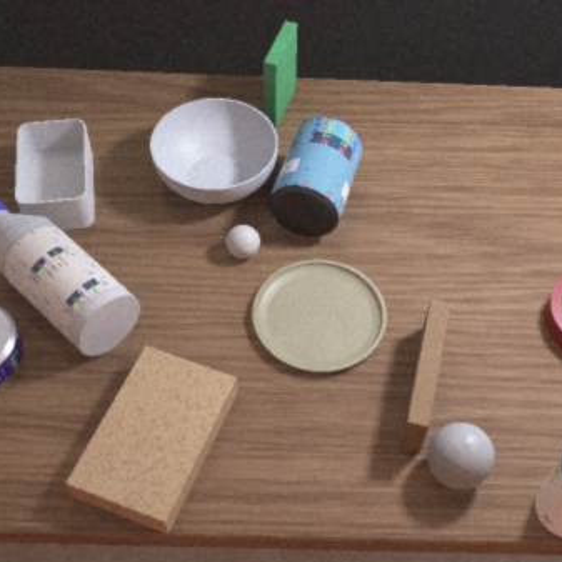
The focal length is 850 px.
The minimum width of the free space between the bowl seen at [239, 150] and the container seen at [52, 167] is 0.067 metres.
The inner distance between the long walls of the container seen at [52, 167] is 0.067 metres.
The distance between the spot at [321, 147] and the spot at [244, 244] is 0.126 metres.
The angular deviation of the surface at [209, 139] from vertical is 50 degrees.
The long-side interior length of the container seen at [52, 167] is 0.111 metres.
